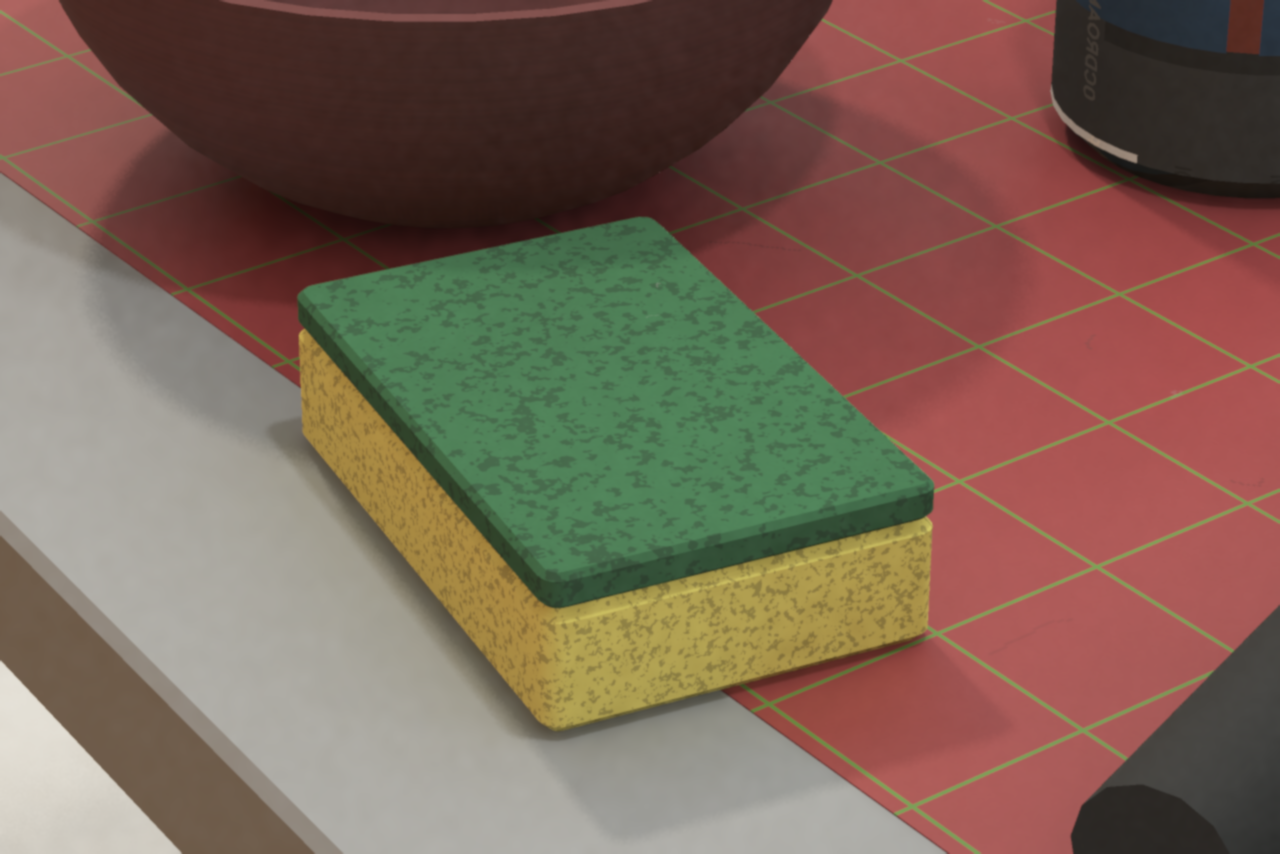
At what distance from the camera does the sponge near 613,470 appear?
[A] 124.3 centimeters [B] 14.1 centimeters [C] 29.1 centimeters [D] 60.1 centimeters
[D] 60.1 centimeters
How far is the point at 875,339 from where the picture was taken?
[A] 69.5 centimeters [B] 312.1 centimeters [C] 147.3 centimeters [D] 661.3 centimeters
[A] 69.5 centimeters
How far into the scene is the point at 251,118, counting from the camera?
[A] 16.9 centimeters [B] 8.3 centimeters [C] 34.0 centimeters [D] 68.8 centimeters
[D] 68.8 centimeters
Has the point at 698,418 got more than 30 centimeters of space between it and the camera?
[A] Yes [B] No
[A] Yes
